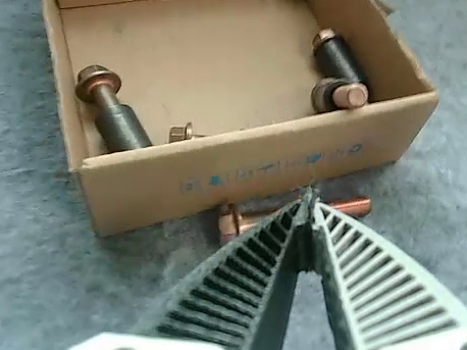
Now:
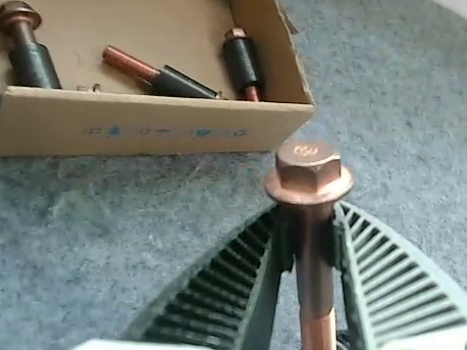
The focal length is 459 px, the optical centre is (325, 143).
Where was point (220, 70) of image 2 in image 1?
[318, 82]
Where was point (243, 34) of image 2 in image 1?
[331, 34]
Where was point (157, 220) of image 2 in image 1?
hidden
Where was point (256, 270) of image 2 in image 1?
on the gripper
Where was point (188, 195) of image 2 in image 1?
hidden
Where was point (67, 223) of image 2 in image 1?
hidden
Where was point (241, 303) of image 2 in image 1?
on the gripper
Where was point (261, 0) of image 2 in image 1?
out of view
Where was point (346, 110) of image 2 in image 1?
out of view
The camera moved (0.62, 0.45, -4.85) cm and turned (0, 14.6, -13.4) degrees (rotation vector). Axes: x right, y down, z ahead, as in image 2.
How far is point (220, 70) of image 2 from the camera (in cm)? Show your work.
Match in image 1: (318, 82)
Lens distortion: small
Corrected for the turn = (318, 82) rotated by (0, -14.6, 13.4) degrees = (214, 66)
Disparity in x = 214 - 220 = -6 px, too small to triangulate
Depth: about 31.2 cm
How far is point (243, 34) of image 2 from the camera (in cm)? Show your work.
Match in image 1: (331, 34)
Lens distortion: small
Corrected for the turn = (331, 34) rotated by (0, -14.6, 13.4) degrees = (239, 22)
Disparity in y = 22 - 34 = -12 px
Pixels from centre = 22 - 143 = -121 px
Depth = (focal length * move down - pixels from centre * move ahead) / disparity = (459 * 0.45 - (-121) * (-4.85)) / (-12) = (206.55 - 586.85) / (-12) = -380.3 / (-12) = 31.7 cm
